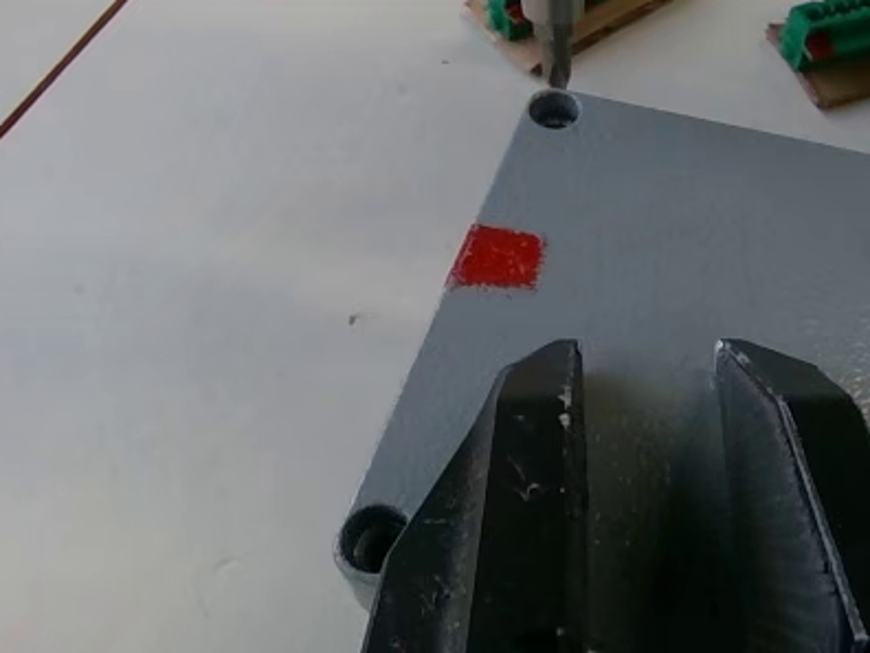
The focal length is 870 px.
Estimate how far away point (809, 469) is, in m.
0.07
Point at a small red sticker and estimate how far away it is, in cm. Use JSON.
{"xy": [499, 258], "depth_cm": 11.3}
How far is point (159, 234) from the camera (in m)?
0.19
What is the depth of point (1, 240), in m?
0.18
